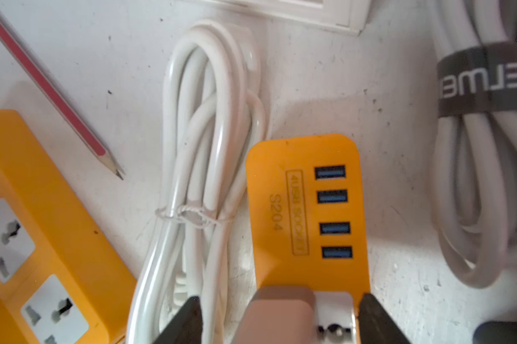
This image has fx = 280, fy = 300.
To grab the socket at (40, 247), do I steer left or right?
left
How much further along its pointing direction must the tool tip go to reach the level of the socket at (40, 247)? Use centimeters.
5.2cm
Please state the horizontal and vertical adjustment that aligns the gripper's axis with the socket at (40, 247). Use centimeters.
left by 13.2cm; down by 2.5cm
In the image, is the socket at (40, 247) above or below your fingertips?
above
